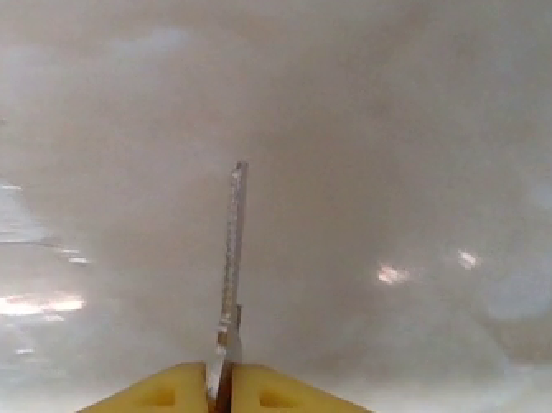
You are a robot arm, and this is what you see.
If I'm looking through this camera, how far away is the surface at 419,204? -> About 11.0 centimeters
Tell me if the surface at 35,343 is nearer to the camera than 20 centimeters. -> Yes
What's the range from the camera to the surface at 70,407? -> About 11.7 centimeters
